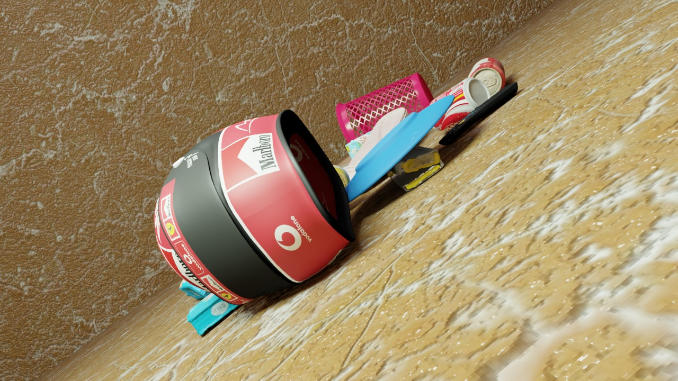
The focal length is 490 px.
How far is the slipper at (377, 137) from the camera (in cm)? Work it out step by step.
Opposite edges: (401, 107), (346, 171)
Physical size across the line of sight ≈ 16.5 cm
Size in pixels = sqrt((401 - 346)^2 + (171 - 107)^2) = 84 px
Depth = focal length * physical size / size in pixels = 490 * 16.5 / 84 = 96.2 cm
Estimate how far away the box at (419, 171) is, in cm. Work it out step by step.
Opposite edges: (397, 184), (437, 149)
Physical size across the line of sight ≈ 7.8 cm
Size in pixels = sqrt((437 - 397)^2 + (184 - 149)^2) = 53 px
Depth = focal length * physical size / size in pixels = 490 * 7.8 / 53 = 72.1 cm
